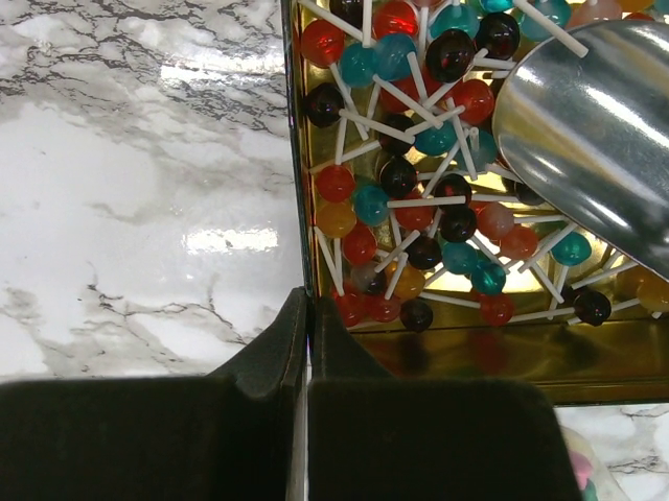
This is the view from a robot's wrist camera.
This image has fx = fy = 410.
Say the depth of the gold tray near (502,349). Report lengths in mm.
170 mm
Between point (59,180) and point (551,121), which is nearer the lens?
point (551,121)
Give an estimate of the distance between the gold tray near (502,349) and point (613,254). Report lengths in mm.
63 mm
